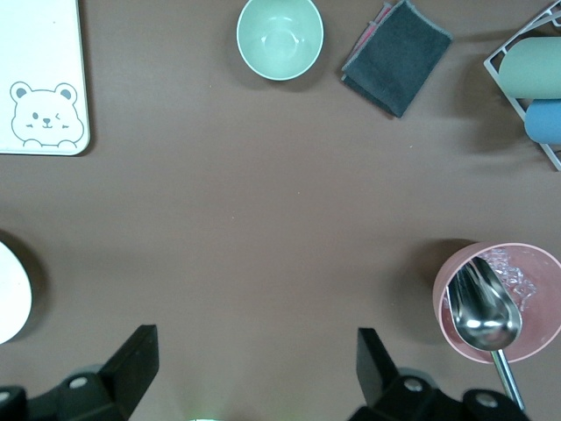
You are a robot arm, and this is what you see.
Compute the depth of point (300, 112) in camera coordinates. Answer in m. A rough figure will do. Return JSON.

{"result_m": 0.53}

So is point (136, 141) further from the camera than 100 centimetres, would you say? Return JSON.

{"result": false}

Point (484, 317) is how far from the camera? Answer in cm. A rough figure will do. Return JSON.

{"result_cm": 52}

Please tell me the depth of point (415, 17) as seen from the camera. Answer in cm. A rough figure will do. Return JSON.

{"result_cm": 49}

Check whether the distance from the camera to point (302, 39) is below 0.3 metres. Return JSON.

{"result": false}

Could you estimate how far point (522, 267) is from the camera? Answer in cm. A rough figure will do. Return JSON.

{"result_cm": 53}

